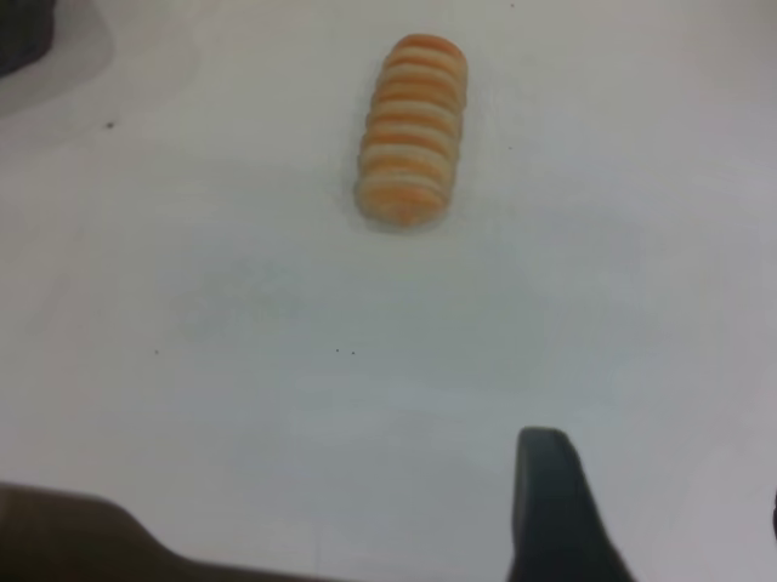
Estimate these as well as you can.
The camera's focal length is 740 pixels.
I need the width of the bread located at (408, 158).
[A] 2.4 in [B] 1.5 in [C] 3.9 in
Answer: A
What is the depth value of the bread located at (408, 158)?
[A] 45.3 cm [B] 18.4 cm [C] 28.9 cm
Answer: A
